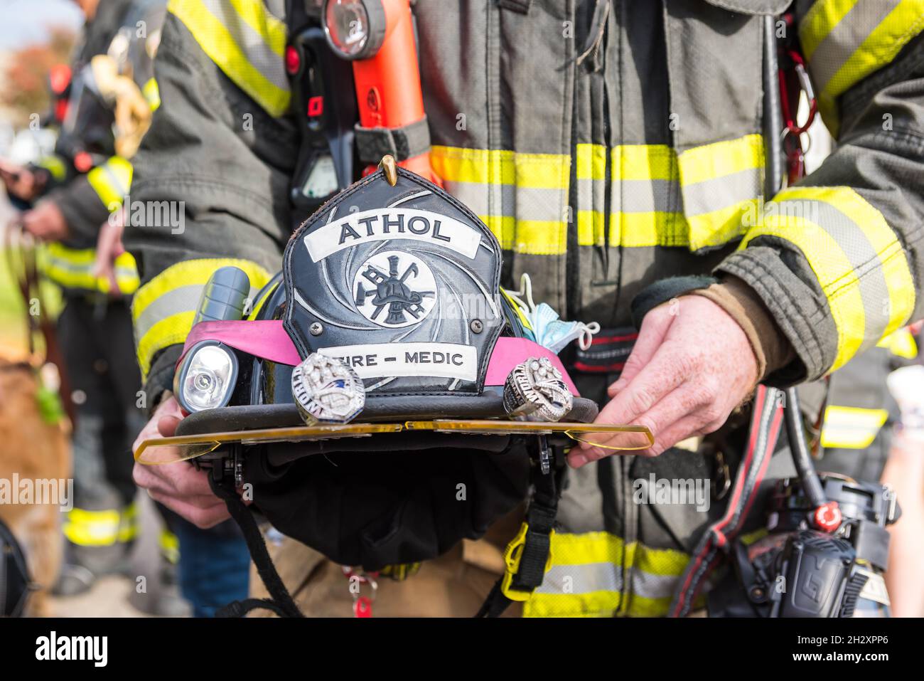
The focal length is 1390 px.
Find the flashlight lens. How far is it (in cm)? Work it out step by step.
Location: (209, 378)
Endpoints: (193, 410), (222, 348)
Size in the image = sqrt((222 - 193)^2 + (410 - 348)^2) = 68 px
Physical size ≈ 4.6 cm
Distance from the camera = focal length * physical size / size in the image = 1390 * 4.6 / 68 = 94.0 cm
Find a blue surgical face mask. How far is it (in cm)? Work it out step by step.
Location: (551, 322)
Endpoints: (508, 292), (587, 348)
Size in the image = sqrt((587 - 508)^2 + (348 - 292)^2) = 97 px
Physical size ≈ 7.0 cm
Distance from the camera = focal length * physical size / size in the image = 1390 * 7.0 / 97 = 100.3 cm
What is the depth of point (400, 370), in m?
0.883
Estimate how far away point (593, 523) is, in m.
1.129
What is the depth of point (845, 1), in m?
1.056
